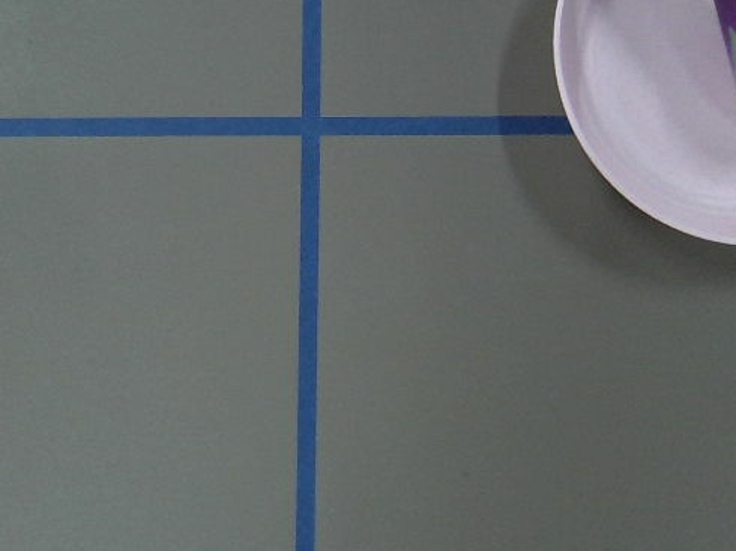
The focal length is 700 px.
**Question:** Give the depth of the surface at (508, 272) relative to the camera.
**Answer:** About 37.4 centimetres

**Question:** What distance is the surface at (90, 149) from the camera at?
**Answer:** About 37.4 centimetres

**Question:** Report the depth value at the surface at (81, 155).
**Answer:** About 37.4 centimetres

